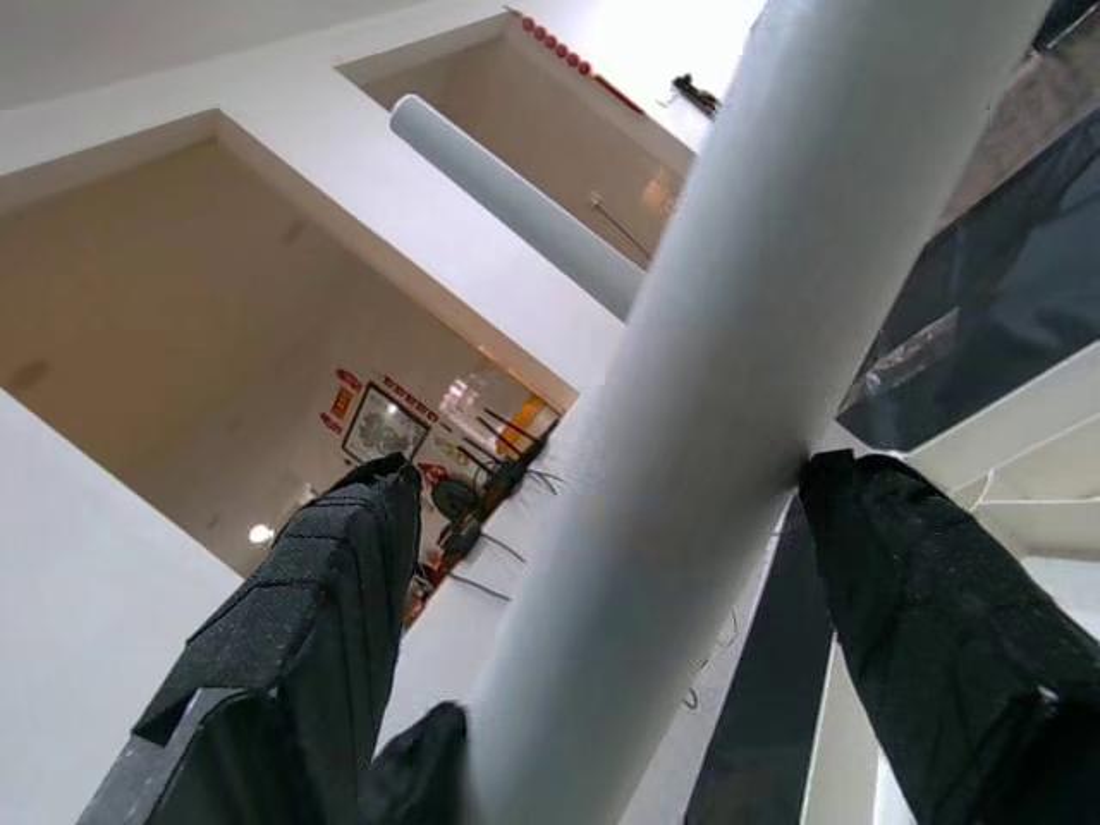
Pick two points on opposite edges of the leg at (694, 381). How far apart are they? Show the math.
True size ≈ 3.0 cm
Edge pixels: (621, 344), (813, 441)
Size in the image = sqrt((813 - 621)^2 + (441 - 344)^2) = 215 px
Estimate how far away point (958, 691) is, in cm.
6.7
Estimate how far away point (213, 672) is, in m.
0.06
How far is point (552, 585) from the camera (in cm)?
9.9
